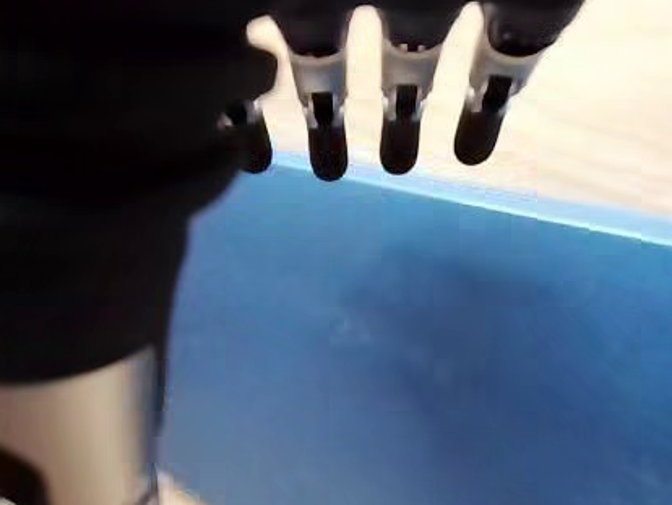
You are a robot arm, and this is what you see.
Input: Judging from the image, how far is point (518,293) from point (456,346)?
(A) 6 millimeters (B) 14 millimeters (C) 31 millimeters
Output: C
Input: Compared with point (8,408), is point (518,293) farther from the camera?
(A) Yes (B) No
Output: A
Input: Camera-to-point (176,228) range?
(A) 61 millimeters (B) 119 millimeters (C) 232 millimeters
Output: A
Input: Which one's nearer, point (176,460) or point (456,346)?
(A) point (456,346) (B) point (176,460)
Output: A
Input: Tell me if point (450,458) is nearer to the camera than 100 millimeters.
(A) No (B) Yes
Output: A
